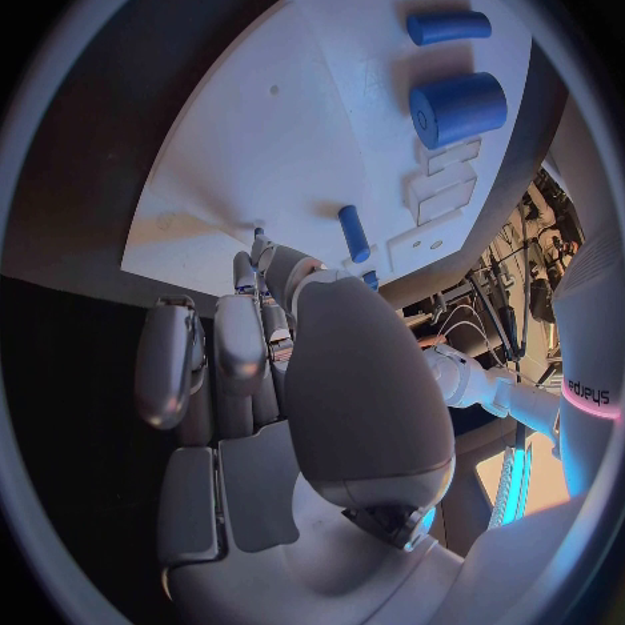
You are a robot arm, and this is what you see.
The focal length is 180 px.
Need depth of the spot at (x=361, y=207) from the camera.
About 0.155m
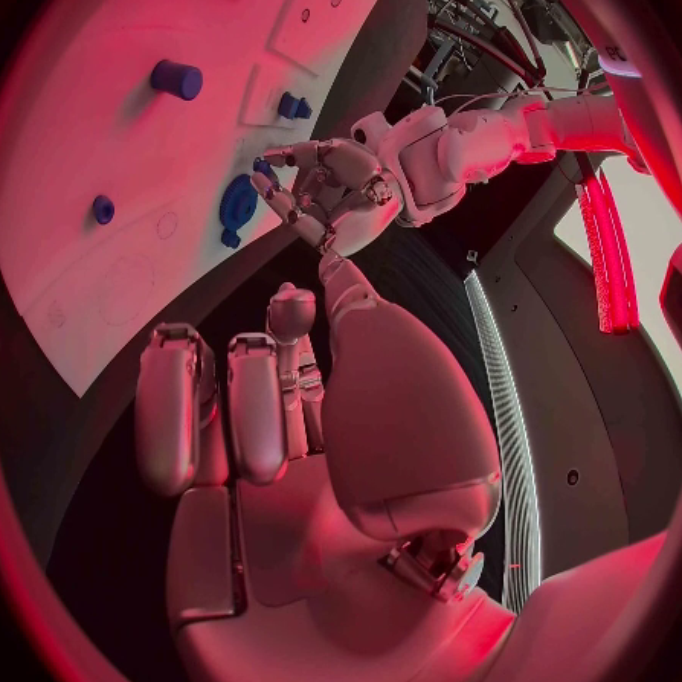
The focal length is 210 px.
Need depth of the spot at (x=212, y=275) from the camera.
About 0.263m
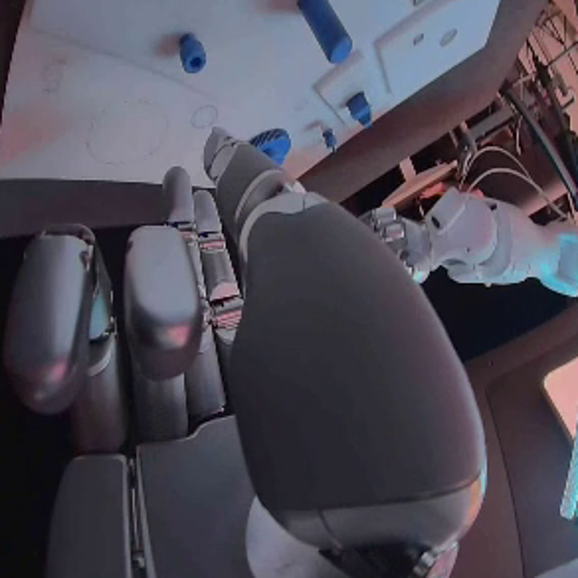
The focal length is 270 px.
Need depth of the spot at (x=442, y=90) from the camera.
About 0.349m
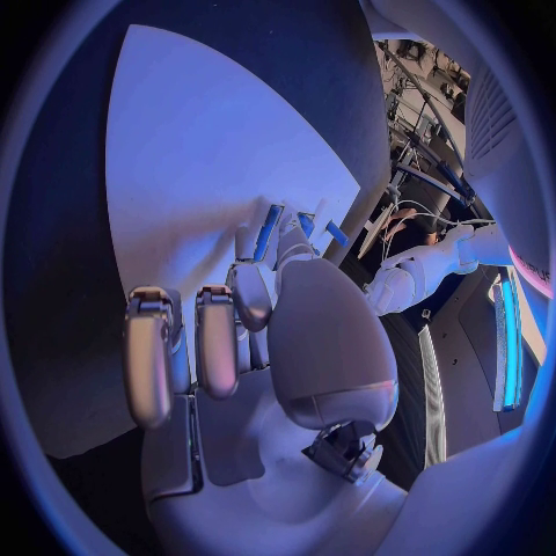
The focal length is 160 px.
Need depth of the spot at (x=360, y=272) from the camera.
About 2.100m
